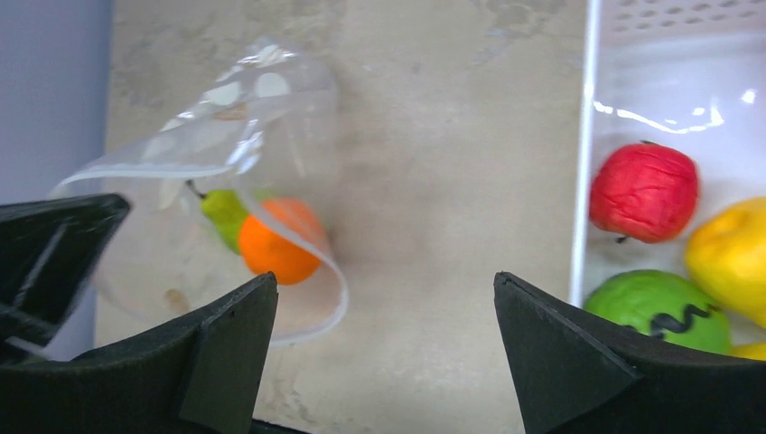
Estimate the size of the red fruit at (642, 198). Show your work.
Actual span ≈ 6.2 cm
Edges: (631, 237), (659, 144)
Span in pixels = √((659 − 631)² + (237 − 144)²) = 97 px
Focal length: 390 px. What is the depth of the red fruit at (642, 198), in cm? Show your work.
Depth = focal length × actual span / span in pixels = 390 × 6.2 / 97 = 24.9 cm
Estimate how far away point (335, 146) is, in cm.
40.7
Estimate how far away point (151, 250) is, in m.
0.513
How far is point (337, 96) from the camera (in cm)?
40.9
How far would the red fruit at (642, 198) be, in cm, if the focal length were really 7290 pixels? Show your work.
Depth = focal length × actual span / span in pixels = 7290 × 6.2 / 97 = 466.0 cm
